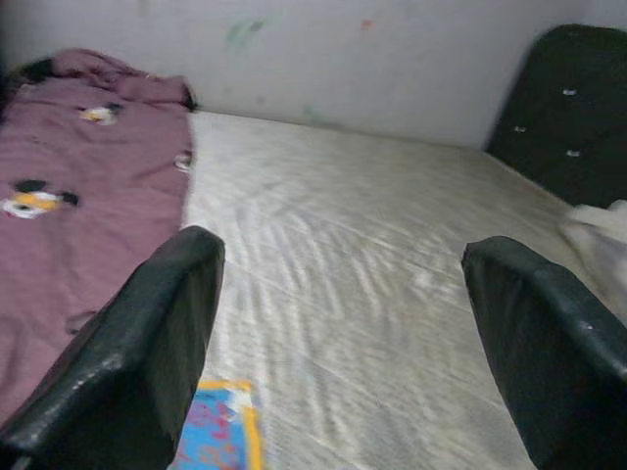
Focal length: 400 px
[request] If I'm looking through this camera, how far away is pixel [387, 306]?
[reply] about 0.664 metres
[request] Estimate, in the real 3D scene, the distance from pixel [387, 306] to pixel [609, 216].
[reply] about 0.696 metres
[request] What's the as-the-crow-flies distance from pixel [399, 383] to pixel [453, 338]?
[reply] about 0.152 metres
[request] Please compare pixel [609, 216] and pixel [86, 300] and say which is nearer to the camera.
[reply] pixel [86, 300]
